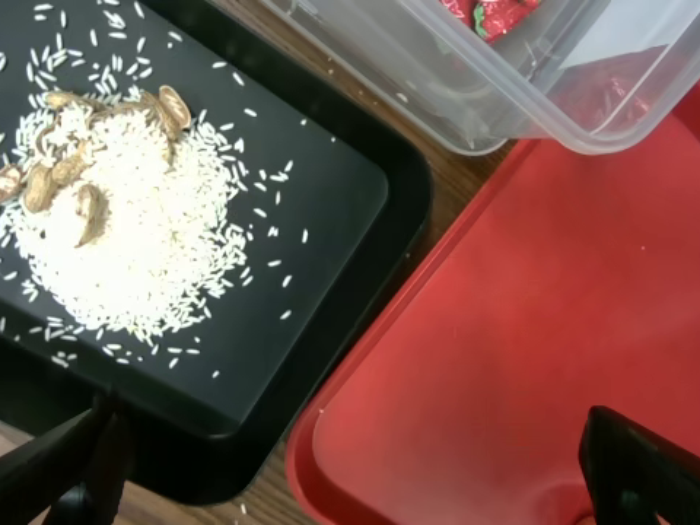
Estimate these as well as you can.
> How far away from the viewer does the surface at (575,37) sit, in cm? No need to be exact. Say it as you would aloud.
Twenty-two centimetres.
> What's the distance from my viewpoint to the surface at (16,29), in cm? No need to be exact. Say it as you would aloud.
Twenty centimetres.
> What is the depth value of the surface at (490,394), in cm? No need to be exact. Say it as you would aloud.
Twenty-six centimetres.
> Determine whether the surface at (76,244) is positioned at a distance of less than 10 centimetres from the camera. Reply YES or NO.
NO.
